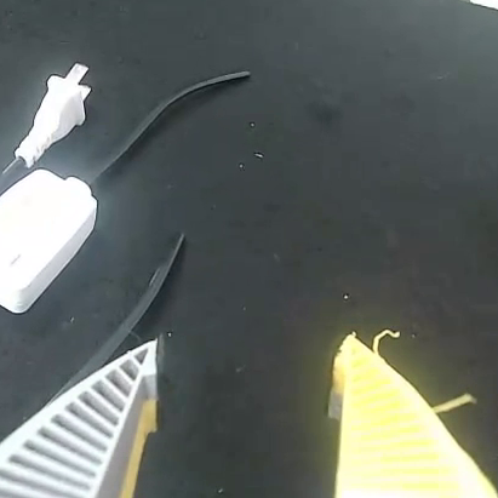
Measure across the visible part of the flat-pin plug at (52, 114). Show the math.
True span ≈ 1.8 cm
Edges: (39, 108), (77, 125)
Apparent span = √((77 - 39)² + (125 - 108)²) = 42 px
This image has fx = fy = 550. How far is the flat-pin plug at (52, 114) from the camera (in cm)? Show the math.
Depth = focal length × true span / apparent span = 550 × 1.8 / 42 = 23.6 cm
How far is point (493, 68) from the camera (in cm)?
36.5
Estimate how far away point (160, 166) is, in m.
0.247
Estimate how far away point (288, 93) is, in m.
0.299
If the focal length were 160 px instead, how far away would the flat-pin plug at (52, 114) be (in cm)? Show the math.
Depth = focal length × true span / apparent span = 160 × 1.8 / 42 = 6.9 cm
